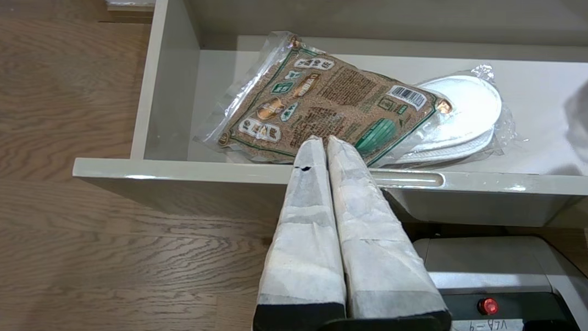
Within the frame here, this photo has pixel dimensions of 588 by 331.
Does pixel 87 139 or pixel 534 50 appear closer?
pixel 534 50

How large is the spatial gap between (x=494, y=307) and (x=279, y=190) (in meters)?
0.463

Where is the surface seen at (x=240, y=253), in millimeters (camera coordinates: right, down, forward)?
(-127, 208, 840)

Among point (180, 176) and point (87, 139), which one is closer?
point (180, 176)

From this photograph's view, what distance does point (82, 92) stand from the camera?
0.965m

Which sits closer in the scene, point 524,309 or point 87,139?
point 524,309

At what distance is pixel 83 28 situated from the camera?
1.026 m

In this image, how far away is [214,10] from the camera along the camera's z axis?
0.525 meters

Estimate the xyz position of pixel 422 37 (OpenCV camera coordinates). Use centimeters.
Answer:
(20.5, -20.5, 57.1)

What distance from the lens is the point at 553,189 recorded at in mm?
304

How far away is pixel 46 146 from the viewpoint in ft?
3.019

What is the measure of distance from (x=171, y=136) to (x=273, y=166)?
208 millimetres

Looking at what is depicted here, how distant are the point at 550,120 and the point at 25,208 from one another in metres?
1.132

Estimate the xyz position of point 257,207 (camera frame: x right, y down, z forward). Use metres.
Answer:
(-0.042, 0.047, 0.398)

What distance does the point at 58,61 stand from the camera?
0.996 metres

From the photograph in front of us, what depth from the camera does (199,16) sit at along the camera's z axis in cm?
53.6

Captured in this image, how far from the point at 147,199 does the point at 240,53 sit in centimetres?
30.2

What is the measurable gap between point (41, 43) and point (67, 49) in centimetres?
8.5

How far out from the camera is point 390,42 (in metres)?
0.581

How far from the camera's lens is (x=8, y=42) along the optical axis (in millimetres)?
1016

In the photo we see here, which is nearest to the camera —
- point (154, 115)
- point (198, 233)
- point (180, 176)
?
point (180, 176)

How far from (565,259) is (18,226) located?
119.2 cm

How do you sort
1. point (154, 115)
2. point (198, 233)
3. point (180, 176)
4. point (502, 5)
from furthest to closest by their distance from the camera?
point (198, 233) → point (502, 5) → point (154, 115) → point (180, 176)
